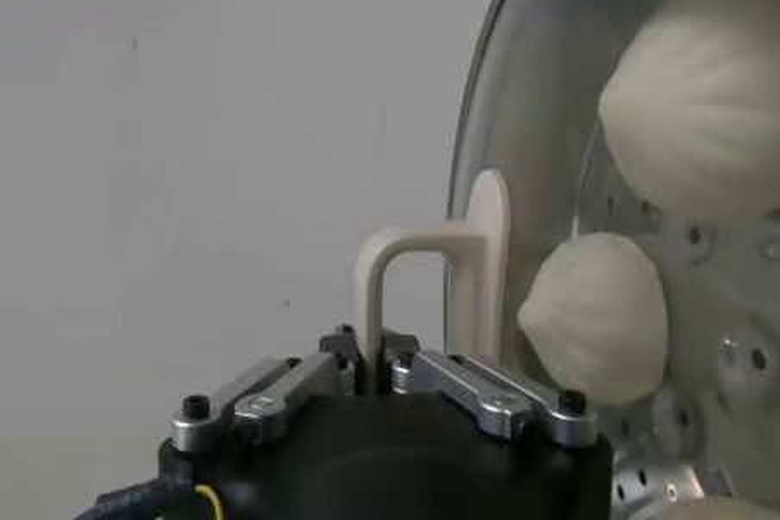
Do you know how wide the baozi located at (594, 320) is? [centimeters] Answer: about 6.2 cm
Checking: how far is the baozi located at (594, 320) from my camera right now? [centimeters] Answer: about 24.1 cm
